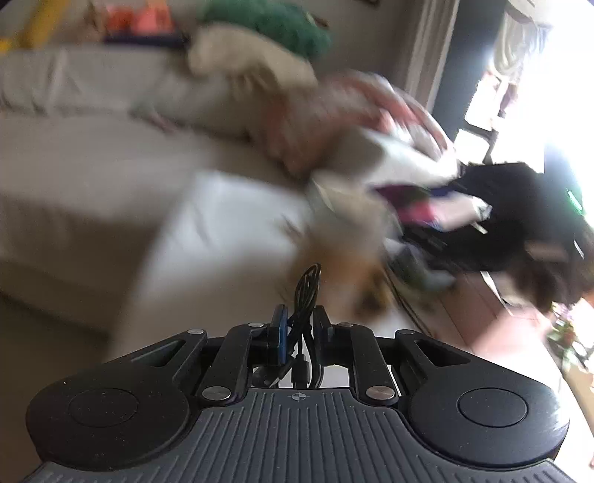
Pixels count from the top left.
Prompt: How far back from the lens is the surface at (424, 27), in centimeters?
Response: Looks like 67.3 cm.

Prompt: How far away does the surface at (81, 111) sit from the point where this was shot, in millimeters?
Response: 694 mm from the camera.

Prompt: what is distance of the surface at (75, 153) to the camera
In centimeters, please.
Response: It's roughly 45.3 cm from the lens.

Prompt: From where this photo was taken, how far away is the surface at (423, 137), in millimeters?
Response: I'd estimate 582 mm.

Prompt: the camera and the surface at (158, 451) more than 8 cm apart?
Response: No

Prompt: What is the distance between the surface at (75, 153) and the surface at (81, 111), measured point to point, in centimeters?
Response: Approximately 47.0 cm.

